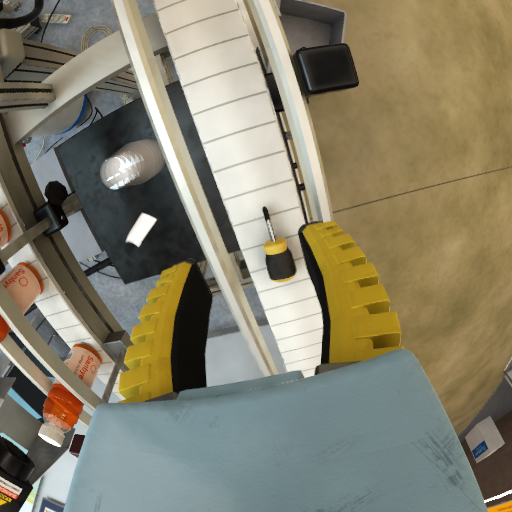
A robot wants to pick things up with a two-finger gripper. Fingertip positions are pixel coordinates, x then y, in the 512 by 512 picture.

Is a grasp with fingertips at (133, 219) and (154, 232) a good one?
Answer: Yes

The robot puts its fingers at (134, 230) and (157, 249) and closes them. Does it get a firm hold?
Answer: No

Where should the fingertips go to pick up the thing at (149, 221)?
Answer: [[130, 215], [154, 237]]

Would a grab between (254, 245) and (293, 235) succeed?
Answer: Yes

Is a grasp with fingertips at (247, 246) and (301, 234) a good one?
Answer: Yes

